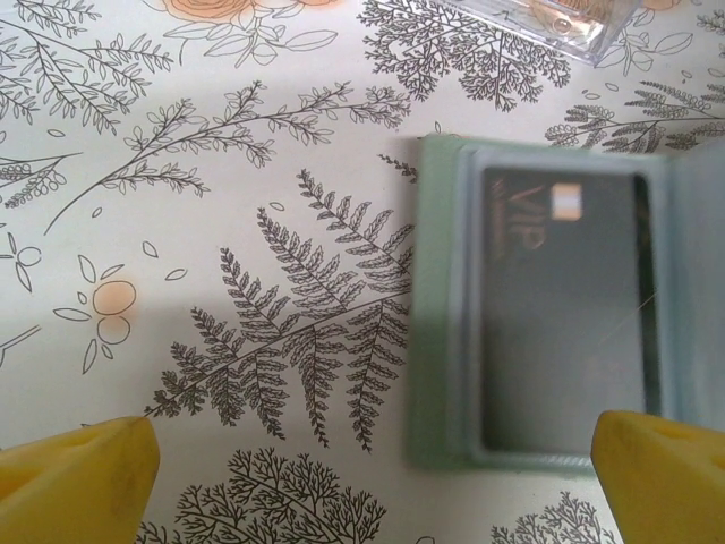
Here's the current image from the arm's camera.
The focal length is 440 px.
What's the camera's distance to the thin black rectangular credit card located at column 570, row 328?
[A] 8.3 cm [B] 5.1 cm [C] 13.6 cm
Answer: C
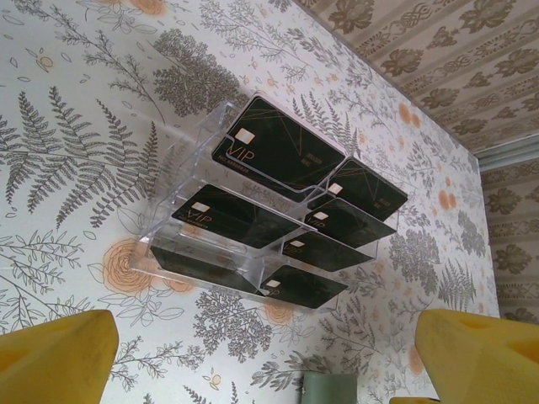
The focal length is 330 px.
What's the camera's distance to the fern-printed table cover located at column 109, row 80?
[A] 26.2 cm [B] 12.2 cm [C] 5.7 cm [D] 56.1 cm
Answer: A
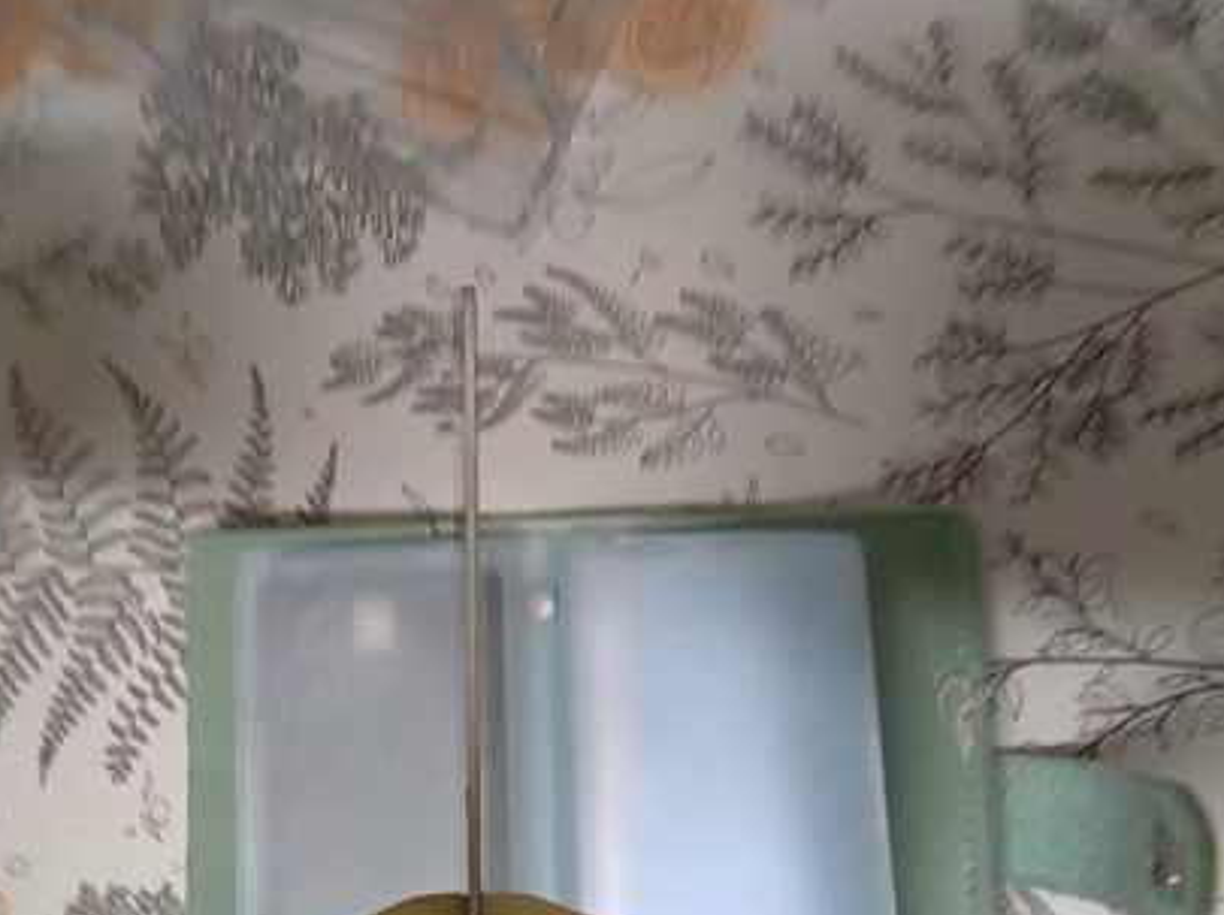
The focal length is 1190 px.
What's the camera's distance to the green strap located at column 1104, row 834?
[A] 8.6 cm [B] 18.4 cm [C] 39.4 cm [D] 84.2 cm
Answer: B
